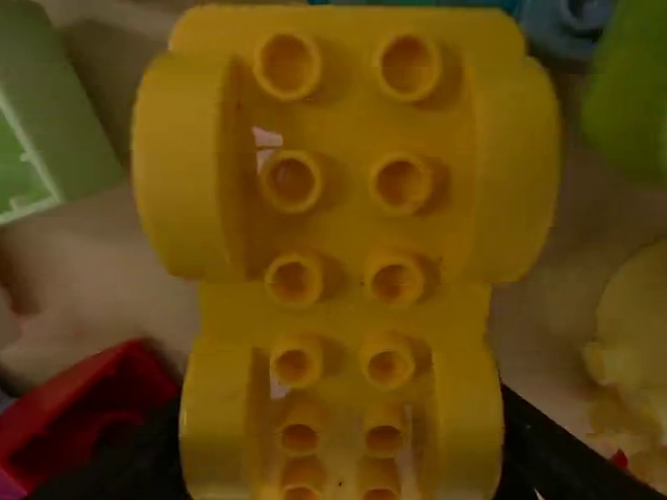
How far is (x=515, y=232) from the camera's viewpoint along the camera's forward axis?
0.188ft

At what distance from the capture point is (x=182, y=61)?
54 millimetres

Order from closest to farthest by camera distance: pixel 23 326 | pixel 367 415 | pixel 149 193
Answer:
pixel 149 193 → pixel 367 415 → pixel 23 326

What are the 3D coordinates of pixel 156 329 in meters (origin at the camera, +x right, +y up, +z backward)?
(-0.045, -0.018, -0.097)

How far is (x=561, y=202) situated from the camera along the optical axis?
0.087 metres

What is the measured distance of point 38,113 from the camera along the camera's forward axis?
62 mm

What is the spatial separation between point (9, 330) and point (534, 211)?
109 mm

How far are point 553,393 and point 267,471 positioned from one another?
0.075 m

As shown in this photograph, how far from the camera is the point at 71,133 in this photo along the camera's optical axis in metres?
0.068

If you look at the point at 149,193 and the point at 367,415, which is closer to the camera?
the point at 149,193

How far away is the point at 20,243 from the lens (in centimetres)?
9.0

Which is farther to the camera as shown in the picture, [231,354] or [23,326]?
[23,326]

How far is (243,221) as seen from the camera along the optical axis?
0.060 m

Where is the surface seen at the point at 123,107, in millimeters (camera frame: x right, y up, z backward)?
(-43, 29, -80)

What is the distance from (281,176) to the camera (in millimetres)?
59

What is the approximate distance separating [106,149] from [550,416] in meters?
0.122

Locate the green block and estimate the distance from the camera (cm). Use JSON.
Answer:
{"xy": [53, 116], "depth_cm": 6.5}

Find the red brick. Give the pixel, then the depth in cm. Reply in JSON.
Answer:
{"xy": [89, 410], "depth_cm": 8.9}

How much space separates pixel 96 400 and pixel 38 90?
66 millimetres
